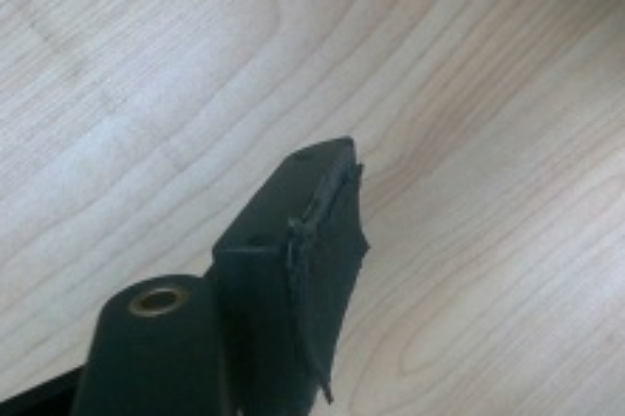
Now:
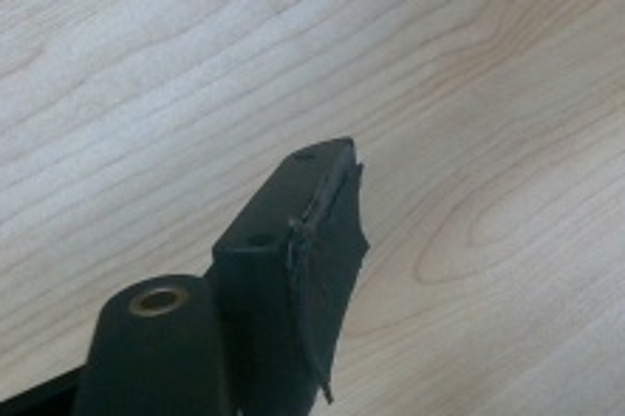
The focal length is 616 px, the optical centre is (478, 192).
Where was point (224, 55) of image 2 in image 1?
[134, 221]
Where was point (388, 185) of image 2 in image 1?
hidden
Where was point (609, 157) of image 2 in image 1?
[533, 263]
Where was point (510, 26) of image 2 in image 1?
[416, 146]
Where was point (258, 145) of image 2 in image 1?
hidden
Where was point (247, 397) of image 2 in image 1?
on the gripper
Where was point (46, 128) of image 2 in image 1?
out of view
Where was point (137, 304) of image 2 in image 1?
on the gripper
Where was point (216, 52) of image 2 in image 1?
[125, 219]
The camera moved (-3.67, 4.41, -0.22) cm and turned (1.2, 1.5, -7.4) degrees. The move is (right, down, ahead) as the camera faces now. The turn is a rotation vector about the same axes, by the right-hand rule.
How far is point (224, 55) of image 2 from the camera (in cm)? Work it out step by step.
Same point in image 1: (134, 221)
Lens distortion: small
Corrected for the turn = (134, 221) rotated by (-1.2, -1.5, 7.4) degrees = (111, 188)
Shift in y = 188 - 55 = 133 px
Pixels from centre = 188 - 192 = -4 px
Depth = (focal length * move down - pixels from centre * move ahead) / shift = (616 * 4.41 - (-4) * (-0.22)) / 133 = (2716.56 - 0.88) / 133 = 2715.68 / 133 = 20.4 cm
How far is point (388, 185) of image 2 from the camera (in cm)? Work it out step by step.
Same point in image 1: hidden, so can't triangulate
Depth by eye ~ 20.9 cm
